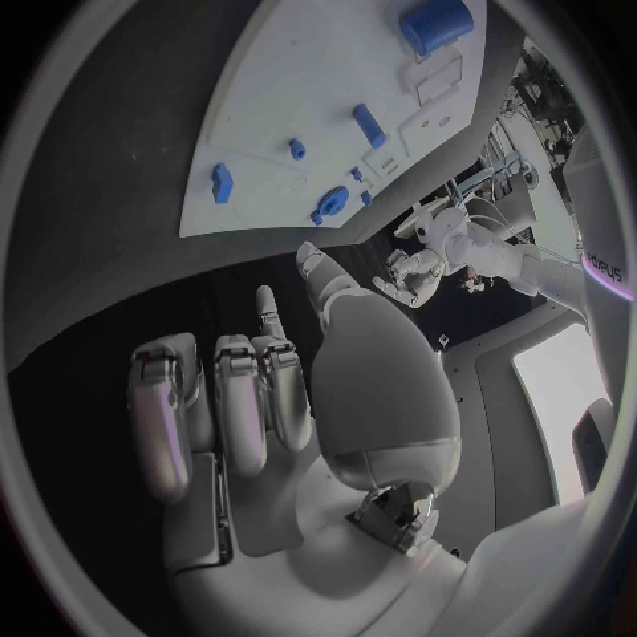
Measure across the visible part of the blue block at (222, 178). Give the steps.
Physical size: about 3.1 cm
Endpoints: (222, 163), (222, 203)
Apparent size = 203 - 163 = 40 px
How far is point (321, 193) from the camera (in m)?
0.266
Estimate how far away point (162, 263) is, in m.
0.187
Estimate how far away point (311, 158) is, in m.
0.171
